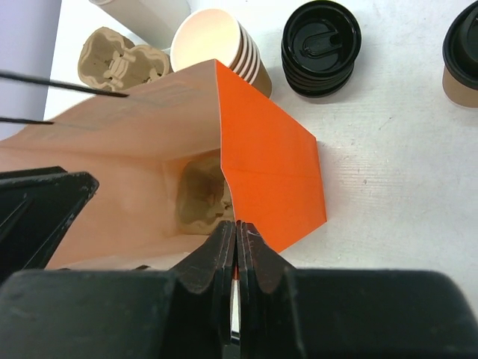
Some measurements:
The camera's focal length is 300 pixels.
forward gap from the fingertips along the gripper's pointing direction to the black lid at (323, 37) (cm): 27.2
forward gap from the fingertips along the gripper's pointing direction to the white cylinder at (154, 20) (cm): 42.1
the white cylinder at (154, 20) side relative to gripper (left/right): left
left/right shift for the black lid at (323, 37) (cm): right by 10.5
